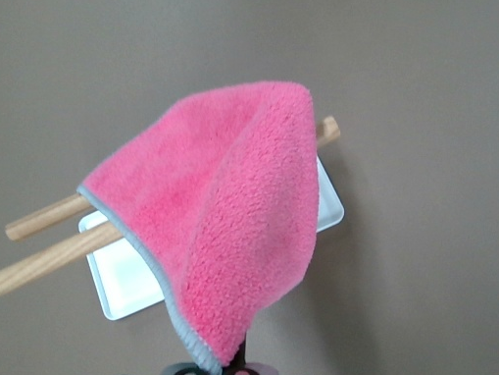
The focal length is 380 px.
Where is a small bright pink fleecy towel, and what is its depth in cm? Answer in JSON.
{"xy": [212, 191], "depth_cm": 15.5}
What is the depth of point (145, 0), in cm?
42.8
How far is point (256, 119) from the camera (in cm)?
17.1
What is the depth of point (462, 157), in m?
0.332
